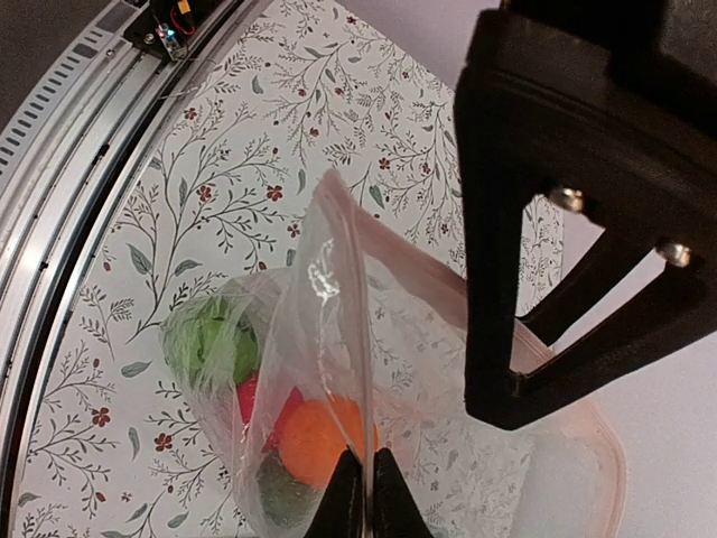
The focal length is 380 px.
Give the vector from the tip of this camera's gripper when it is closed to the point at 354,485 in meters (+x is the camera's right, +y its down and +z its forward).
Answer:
(-0.003, -0.004, -0.019)

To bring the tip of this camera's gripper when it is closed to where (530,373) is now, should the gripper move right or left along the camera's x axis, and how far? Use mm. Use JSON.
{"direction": "right", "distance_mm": 42}

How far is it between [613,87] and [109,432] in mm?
388

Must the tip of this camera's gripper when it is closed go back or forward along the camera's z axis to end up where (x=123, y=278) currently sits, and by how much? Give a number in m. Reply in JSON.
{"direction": "forward", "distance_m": 0.209}

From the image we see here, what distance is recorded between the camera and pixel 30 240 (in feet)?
0.84

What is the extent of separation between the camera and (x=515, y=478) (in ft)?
1.78

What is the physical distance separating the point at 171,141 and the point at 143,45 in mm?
127

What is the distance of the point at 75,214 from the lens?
11.13 inches

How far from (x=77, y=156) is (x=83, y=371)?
0.662 ft

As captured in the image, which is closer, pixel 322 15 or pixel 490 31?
pixel 490 31

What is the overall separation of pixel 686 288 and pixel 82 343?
0.38 metres

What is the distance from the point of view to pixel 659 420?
16.85 inches

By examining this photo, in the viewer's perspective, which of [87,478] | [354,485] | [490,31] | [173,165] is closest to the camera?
[490,31]

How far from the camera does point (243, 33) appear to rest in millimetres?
406

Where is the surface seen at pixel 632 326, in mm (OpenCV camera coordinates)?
(56, 12, 64)

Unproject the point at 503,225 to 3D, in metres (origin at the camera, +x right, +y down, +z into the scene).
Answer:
(0.025, -0.007, 0.064)

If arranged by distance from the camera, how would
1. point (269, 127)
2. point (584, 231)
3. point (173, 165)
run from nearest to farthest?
point (173, 165)
point (269, 127)
point (584, 231)

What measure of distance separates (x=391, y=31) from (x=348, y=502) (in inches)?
26.80

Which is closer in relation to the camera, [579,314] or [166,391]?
[579,314]

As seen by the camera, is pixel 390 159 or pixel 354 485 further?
pixel 390 159

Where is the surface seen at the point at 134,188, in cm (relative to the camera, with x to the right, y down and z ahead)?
(-21.6, -7.5, 31.9)

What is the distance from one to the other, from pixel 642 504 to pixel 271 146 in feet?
2.35

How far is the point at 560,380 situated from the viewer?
78mm

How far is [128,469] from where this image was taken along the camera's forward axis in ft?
0.89

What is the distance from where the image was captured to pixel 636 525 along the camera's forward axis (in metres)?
0.37

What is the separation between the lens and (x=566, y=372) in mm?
77

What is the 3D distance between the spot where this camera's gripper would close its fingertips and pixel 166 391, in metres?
0.28
